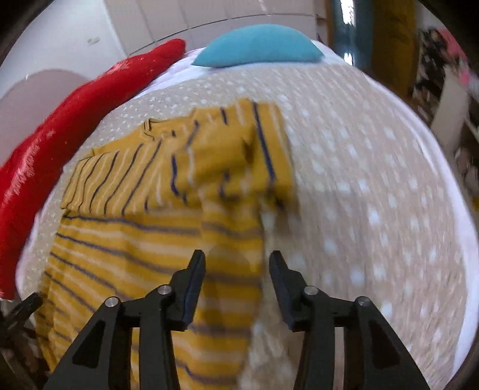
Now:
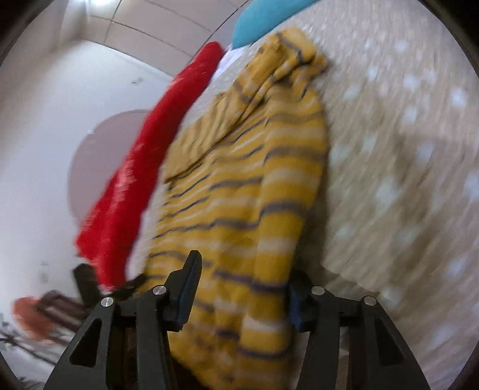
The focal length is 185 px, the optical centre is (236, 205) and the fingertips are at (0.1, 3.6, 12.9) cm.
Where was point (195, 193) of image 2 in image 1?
[94, 261]
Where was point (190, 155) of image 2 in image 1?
[93, 203]
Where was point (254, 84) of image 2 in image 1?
[194, 181]
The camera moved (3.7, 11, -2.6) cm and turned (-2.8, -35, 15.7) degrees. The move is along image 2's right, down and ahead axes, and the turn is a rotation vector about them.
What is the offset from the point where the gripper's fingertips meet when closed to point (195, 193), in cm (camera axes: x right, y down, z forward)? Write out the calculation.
In image 1: (94, 261)
Lens distortion: too large to triangulate
Estimated depth ≈ 25.9 cm
Right of the camera ≈ -5.9 cm
Down from the camera ≈ -1.7 cm
Offset = (right, down, depth) − fingertips = (-5.9, -1.7, 25.9) − (0.1, 3.6, 12.9) = (-6.0, -5.3, 13.0) cm
Is that point where the fingertips would close? no
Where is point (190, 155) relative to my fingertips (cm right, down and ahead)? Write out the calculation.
In image 1: (93, 203)
Lens distortion: too large to triangulate
Estimated depth ≈ 31.8 cm
Right of the camera ≈ -8.3 cm
Down from the camera ≈ -9.0 cm
Offset = (right, down, depth) − fingertips = (-8.3, -9.0, 31.8) − (0.1, 3.6, 12.9) = (-8.4, -12.6, 18.9) cm
Is that point where the fingertips would close? no
